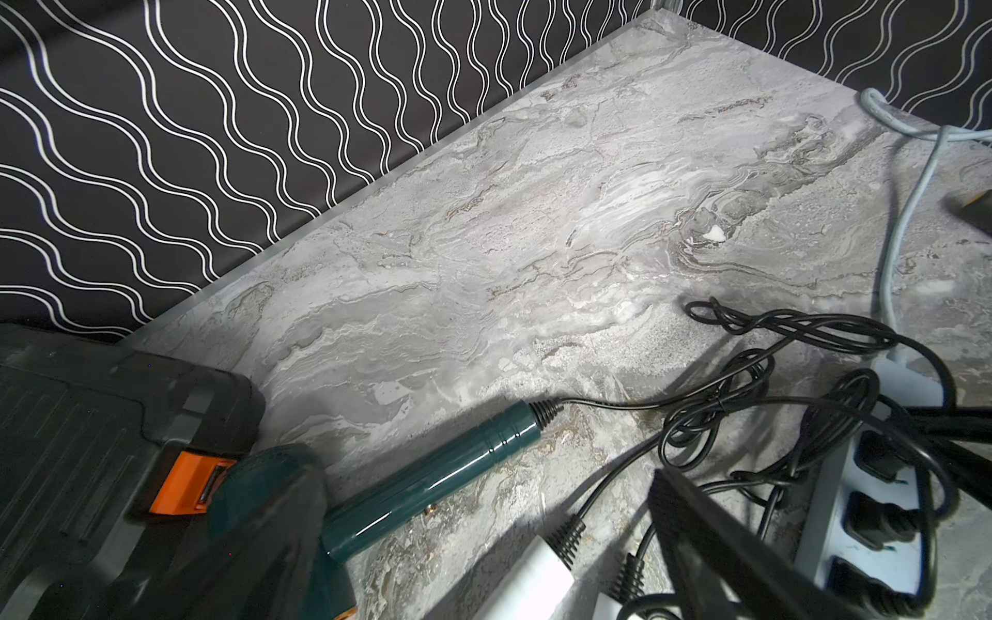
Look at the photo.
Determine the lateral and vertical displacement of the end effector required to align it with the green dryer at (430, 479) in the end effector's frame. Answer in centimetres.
4.2 cm left; 13.6 cm down
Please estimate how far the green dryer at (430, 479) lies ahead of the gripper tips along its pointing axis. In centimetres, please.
10.3 cm
